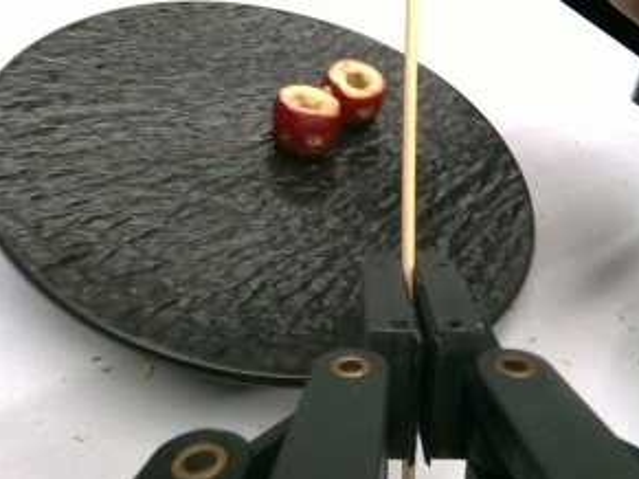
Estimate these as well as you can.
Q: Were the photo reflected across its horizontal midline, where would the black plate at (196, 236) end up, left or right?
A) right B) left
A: B)
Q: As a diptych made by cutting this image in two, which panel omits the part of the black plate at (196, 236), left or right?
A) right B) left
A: A)
